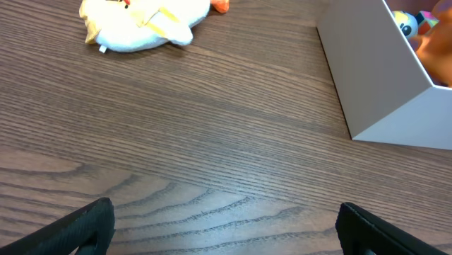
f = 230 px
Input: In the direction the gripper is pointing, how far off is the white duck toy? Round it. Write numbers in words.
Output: Sixteen centimetres.
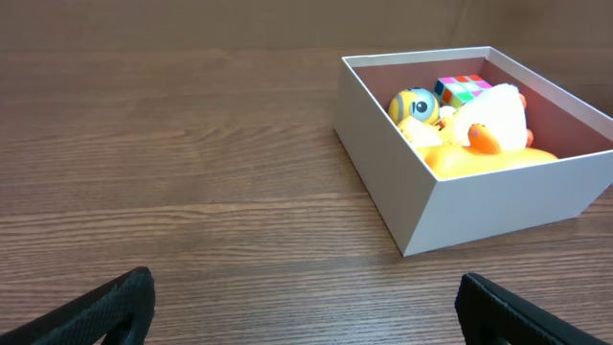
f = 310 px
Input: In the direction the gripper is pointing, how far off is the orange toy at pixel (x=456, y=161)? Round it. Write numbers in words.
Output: Seventeen centimetres.
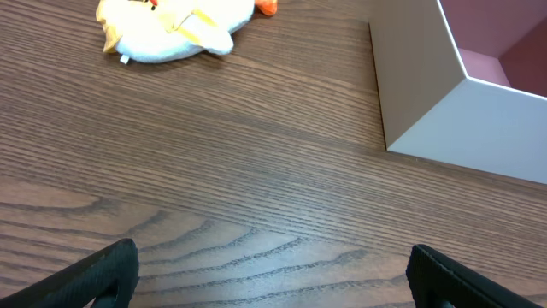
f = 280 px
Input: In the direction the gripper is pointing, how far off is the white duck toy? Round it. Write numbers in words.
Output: Sixteen centimetres.
